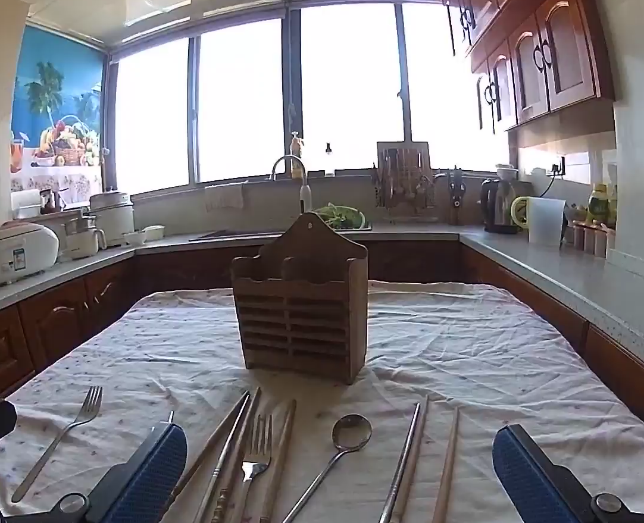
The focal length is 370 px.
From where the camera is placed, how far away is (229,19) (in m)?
2.00

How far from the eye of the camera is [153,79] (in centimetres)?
216.1

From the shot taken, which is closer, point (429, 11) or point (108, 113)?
point (429, 11)

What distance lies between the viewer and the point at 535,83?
108.0cm

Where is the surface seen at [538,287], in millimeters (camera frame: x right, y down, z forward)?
(454, 41, 677)

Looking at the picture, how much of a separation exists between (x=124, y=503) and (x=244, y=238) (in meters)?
1.47

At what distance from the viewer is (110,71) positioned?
6.967 ft

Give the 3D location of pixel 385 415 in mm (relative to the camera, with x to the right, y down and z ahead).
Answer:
(61, 147, 328)

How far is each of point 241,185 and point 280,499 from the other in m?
1.92

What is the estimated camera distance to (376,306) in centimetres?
65.7

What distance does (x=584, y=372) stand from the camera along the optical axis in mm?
347

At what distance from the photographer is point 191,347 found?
0.52 meters

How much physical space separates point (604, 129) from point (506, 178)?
2.860 ft

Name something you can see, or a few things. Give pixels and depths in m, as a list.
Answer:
- clothed bench (480,363): 0.409 m
- upright wooden holder (299,307): 0.400 m
- spoon (331,464): 0.259 m

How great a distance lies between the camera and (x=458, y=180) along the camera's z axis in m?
1.69

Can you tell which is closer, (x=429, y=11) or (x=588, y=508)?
(x=588, y=508)

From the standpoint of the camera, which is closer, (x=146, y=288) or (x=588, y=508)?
(x=588, y=508)

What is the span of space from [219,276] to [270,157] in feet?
3.17
